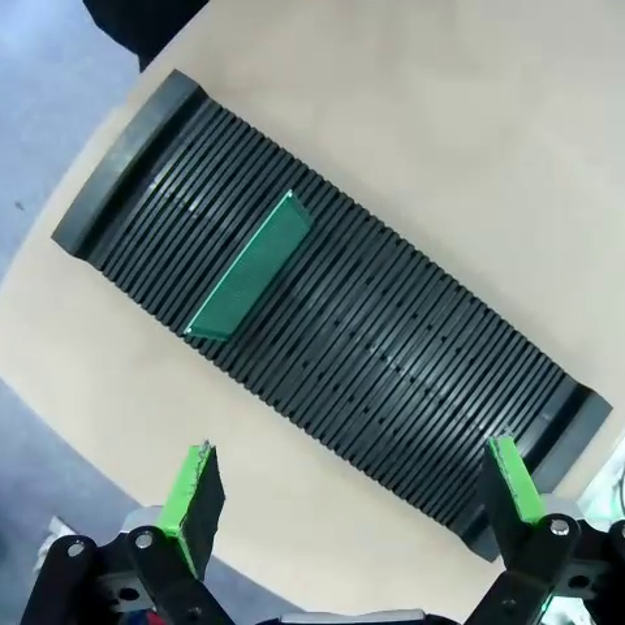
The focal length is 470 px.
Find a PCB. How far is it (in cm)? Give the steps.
Position in the image: (248, 267)
Opposite edges: (202, 338), (301, 206)
Apparent size = sqrt((301 - 202)**2 + (338 - 206)**2) = 165 px
True size ~ 12.0 cm
Distance from the camera = focal length * true size / apparent size = 470 * 12.0 / 165 = 34.2 cm
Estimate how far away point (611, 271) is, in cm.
41.8
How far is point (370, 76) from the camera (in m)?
0.394
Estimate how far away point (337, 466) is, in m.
0.397
